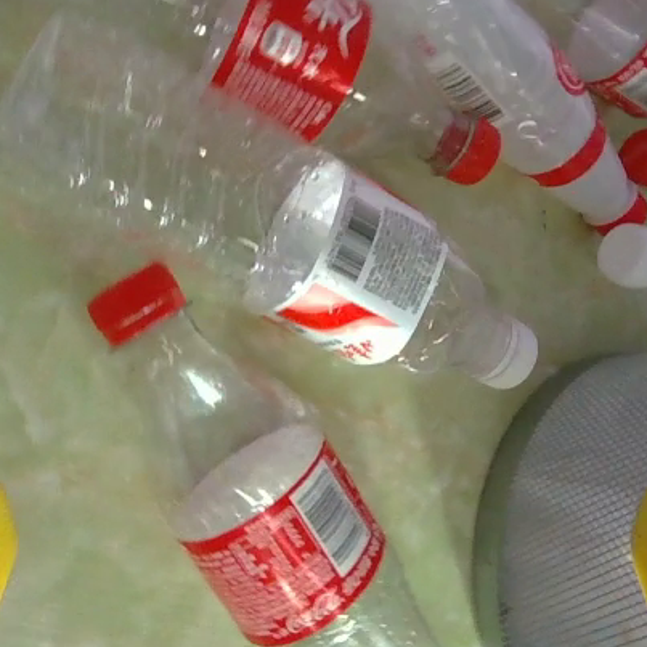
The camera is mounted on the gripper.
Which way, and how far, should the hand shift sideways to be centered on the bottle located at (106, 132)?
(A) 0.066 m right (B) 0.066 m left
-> (B) 0.066 m left
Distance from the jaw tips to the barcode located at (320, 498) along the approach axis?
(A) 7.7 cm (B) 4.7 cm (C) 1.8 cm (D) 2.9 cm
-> (A) 7.7 cm
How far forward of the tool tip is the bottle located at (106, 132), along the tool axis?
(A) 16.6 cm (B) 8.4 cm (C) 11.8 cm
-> (C) 11.8 cm
